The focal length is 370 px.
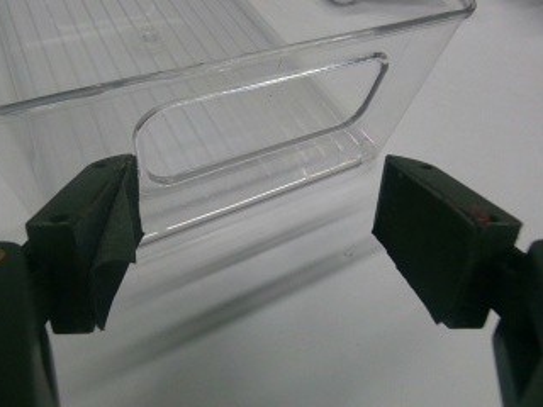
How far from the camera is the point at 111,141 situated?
0.093 m

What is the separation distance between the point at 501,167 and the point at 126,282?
19.8 centimetres

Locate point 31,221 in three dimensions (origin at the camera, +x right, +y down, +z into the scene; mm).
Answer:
(-46, 3, 66)

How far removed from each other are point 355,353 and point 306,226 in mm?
55

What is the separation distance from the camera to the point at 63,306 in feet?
0.236

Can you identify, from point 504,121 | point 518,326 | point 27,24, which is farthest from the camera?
point 504,121

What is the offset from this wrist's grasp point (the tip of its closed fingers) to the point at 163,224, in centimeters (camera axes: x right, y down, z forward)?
(-4.1, 1.3, 4.4)

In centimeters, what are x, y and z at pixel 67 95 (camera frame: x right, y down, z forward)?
(-4.5, -2.4, 7.7)

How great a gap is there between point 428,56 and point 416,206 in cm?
7.3

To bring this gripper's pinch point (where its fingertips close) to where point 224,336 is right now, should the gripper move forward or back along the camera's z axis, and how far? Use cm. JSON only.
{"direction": "forward", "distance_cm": 2.5}

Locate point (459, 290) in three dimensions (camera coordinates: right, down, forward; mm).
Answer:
(40, 19, 82)

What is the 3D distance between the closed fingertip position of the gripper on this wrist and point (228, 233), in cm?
5.3

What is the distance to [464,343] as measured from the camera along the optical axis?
0.149 meters

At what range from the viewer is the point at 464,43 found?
0.894ft

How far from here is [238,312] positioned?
13.9 cm

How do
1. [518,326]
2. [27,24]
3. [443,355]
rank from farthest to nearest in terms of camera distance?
1. [27,24]
2. [443,355]
3. [518,326]

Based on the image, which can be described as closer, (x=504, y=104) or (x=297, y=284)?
(x=297, y=284)

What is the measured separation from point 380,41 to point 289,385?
0.118 meters

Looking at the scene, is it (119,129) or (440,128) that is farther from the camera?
(440,128)

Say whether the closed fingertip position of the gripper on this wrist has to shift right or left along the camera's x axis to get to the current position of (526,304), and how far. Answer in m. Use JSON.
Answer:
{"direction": "right", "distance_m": 0.051}

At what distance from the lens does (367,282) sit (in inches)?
6.13

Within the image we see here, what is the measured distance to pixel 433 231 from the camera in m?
0.089

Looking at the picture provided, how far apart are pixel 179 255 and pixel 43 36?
0.525ft

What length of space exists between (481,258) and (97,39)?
0.221 m

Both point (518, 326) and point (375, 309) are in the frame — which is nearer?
point (518, 326)

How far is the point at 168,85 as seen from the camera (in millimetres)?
89

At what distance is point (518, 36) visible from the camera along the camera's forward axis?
0.956ft
